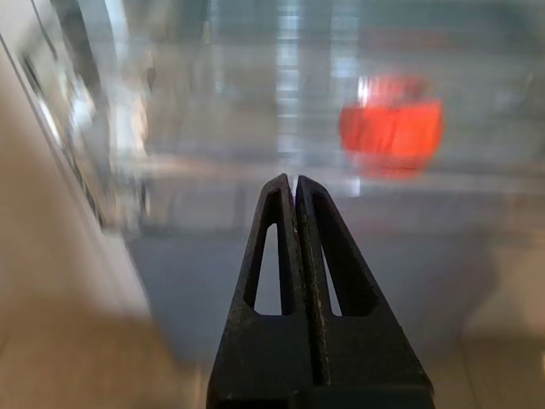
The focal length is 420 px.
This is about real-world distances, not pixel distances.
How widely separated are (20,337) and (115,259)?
1.678 ft

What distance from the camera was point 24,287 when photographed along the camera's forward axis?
0.867 metres

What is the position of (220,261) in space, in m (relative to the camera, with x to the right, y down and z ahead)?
(-0.082, 0.088, 0.641)

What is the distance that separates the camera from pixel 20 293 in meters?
0.886

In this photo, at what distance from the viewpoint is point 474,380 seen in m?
1.026

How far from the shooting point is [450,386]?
102.0cm

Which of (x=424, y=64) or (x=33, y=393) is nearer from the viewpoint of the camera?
(x=424, y=64)

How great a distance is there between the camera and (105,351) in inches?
41.60

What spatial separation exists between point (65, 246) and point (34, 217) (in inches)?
3.46

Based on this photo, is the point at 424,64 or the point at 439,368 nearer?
the point at 424,64

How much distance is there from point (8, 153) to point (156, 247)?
25.3cm

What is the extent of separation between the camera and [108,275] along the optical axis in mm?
837

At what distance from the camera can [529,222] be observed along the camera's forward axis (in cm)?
60.3

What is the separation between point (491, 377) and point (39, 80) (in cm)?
113.9

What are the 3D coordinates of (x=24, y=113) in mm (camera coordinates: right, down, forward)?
(-329, -120, 536)

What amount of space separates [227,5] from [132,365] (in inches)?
35.48

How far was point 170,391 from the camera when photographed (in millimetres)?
1007

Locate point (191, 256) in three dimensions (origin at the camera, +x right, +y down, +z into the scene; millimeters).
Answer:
(-124, 79, 632)

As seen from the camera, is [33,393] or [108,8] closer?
[108,8]

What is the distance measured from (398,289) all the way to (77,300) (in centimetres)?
68.5

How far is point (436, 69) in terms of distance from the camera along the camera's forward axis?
1.604 feet

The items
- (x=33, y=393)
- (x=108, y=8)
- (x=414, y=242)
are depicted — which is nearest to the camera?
(x=108, y=8)

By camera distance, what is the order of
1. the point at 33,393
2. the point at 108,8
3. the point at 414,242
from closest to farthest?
the point at 108,8, the point at 414,242, the point at 33,393
